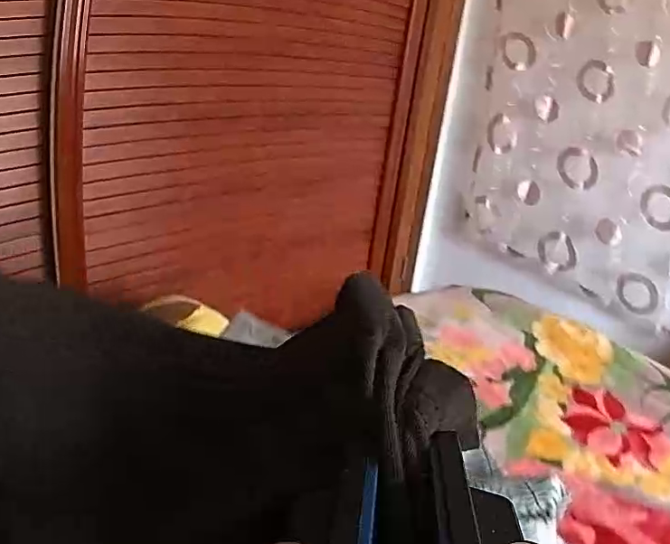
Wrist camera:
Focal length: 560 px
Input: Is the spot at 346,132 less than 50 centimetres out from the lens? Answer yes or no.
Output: No
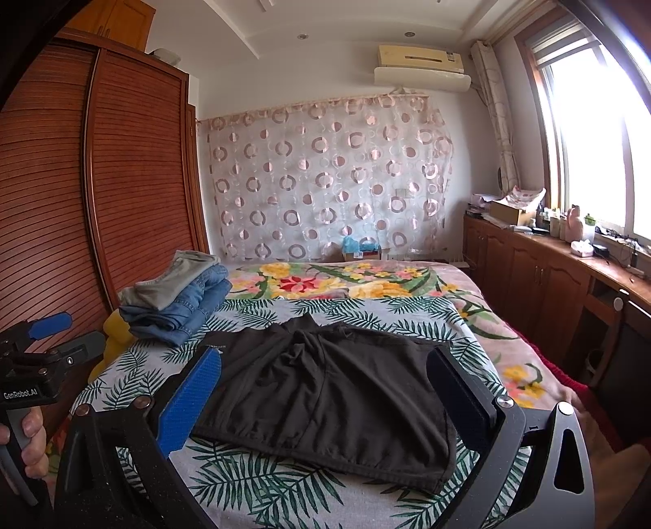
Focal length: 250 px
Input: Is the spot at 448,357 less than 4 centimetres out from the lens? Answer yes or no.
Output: No
